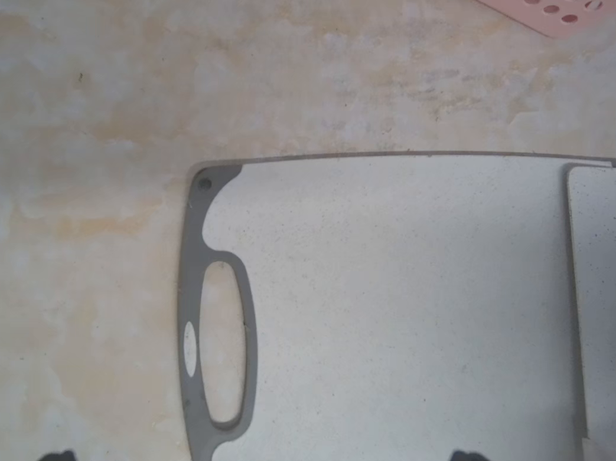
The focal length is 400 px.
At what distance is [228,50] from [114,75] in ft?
0.223

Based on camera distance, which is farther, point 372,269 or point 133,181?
point 372,269

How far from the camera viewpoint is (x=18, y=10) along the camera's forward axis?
0.191 meters

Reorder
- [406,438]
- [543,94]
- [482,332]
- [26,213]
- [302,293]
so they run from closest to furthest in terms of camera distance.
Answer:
[26,213], [302,293], [406,438], [482,332], [543,94]

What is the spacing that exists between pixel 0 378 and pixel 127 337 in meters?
0.067

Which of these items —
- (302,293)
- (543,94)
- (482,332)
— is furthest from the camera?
(543,94)

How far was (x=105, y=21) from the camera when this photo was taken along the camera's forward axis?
207 millimetres

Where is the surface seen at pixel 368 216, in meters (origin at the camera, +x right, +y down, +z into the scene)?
(0.036, -0.008, 0.258)

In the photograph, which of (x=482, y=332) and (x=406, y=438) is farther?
(x=482, y=332)

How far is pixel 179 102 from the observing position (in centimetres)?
22.0

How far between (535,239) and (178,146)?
0.246 metres

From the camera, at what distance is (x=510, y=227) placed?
0.293m

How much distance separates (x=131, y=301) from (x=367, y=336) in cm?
14.3

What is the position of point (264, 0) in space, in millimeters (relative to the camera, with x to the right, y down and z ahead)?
(-28, -131, 239)

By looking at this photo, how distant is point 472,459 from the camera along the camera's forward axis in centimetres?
9.3

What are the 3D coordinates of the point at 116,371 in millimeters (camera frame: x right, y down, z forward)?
(-107, 74, 206)

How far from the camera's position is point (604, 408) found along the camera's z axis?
0.317m

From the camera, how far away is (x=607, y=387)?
319mm

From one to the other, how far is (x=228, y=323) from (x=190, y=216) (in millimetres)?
63

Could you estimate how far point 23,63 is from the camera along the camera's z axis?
19.2 cm

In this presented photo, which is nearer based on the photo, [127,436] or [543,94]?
[127,436]

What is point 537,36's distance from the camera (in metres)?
0.306

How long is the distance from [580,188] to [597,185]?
1.5cm
